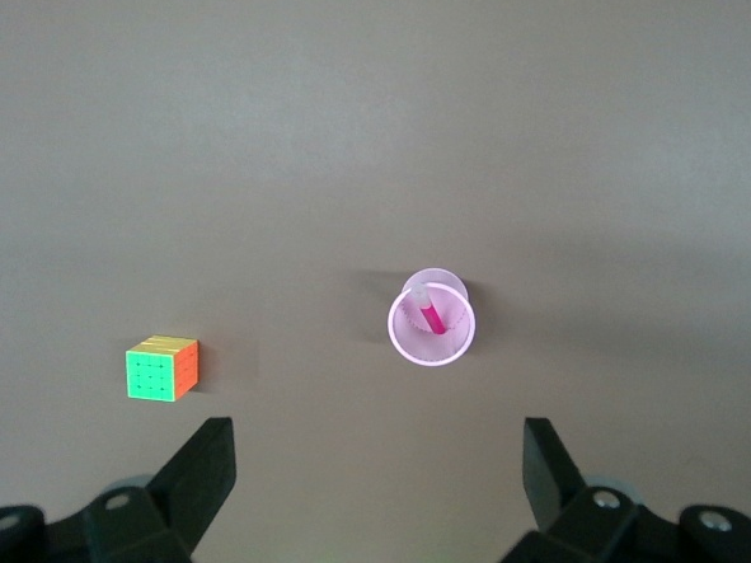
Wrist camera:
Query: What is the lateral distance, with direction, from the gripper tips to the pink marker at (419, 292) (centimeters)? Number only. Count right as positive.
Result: +2.0
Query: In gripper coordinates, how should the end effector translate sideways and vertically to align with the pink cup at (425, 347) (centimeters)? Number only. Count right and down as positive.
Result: (+2.6, +6.8)
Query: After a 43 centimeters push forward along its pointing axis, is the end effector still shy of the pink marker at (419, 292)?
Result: No.
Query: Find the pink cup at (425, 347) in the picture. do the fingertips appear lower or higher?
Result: Lower.
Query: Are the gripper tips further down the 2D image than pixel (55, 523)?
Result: No.
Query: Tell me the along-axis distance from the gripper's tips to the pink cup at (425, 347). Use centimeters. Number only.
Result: 39.1
